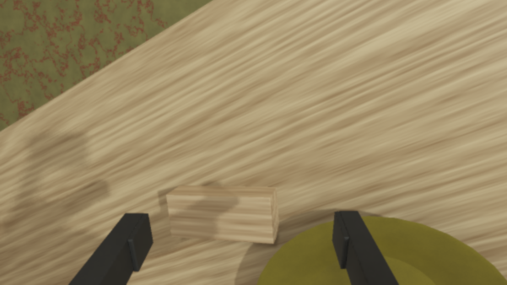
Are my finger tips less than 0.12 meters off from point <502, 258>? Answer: no
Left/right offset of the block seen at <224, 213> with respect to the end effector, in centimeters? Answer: left by 2.2 centimeters
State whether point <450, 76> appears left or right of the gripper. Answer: right
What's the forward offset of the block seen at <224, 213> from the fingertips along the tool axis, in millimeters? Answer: 92 millimeters
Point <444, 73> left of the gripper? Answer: no
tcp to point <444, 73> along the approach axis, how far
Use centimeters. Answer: 9.4 centimeters
